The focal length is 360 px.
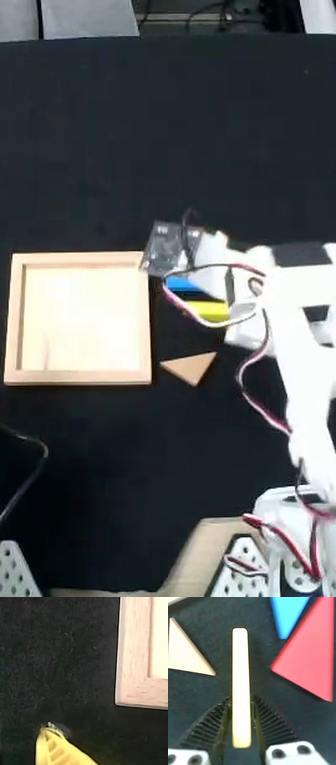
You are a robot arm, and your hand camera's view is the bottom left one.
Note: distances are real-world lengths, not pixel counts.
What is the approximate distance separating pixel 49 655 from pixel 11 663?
0.049ft

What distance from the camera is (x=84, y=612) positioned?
0.144m

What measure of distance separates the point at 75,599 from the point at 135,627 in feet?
0.083

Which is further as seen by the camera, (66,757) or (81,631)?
(81,631)

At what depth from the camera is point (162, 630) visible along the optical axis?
0.147 meters

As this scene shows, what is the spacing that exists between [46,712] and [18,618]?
0.038 metres

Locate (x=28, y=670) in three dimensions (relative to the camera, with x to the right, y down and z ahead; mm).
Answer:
(-21, -4, 139)

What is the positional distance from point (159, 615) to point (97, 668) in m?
0.031

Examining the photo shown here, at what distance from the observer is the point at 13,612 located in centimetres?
14.1

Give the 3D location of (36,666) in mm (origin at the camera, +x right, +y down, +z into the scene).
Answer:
(-18, -6, 139)

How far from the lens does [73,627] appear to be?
14.3 cm

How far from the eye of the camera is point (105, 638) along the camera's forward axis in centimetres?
14.4

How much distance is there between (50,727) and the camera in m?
0.136

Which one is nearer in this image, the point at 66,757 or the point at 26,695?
the point at 66,757

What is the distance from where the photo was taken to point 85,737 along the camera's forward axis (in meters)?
0.139

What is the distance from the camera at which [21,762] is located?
134mm

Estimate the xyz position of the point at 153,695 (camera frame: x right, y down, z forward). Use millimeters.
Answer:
(25, 5, 141)

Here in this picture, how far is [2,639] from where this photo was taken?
0.139 metres

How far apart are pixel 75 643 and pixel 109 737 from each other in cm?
3.8
